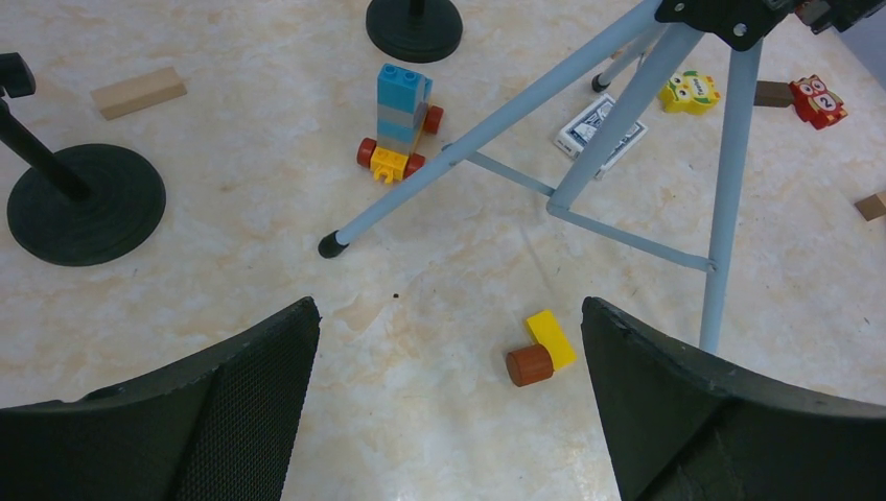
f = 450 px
**Question:** To reach the brown cylinder, which vertical direction in the picture must the black round-based holder at pixel (86, 205) travel?
**Answer:** down

**Question:** The black round-based holder at pixel (86, 205) is the destination. Which way should the brown cylinder be pushed: left or right?
**Answer:** left

**Question:** which direction does the brown cylinder need to be dragged to reach the blue-and-orange toy car, right or left?
**Answer:** left

**Question:** In the frame, which way do you look from the blue-and-orange toy car to find the black round-based holder at pixel (86, 205): down or up?
**Answer:** down

**Question:** So the gripper opens to 8 centimetres. Is the brown cylinder narrow enough for it? Return a boolean.
**Answer:** true

